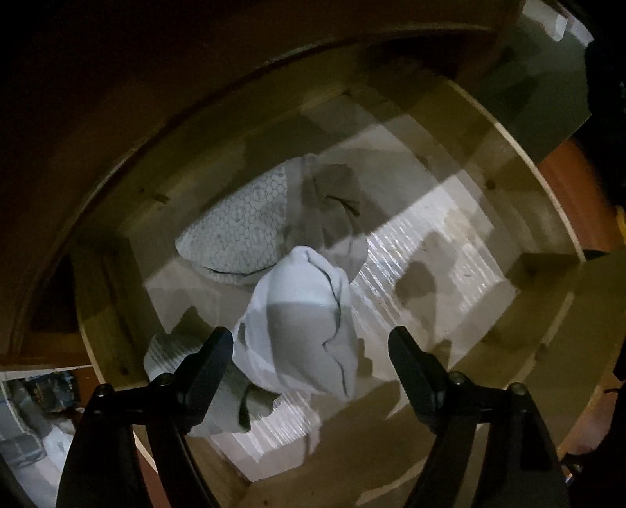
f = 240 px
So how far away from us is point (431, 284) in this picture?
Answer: Roughly 6.7 inches from the viewpoint.
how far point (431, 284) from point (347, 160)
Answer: Roughly 4.9 inches.
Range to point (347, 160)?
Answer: It's roughly 7.5 inches from the lens.
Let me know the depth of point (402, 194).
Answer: Close to 7.2 inches.
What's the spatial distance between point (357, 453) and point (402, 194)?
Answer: Looks like 8.3 inches.
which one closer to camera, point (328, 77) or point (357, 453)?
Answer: Point (357, 453).
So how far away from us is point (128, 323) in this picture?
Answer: About 6.5 inches.
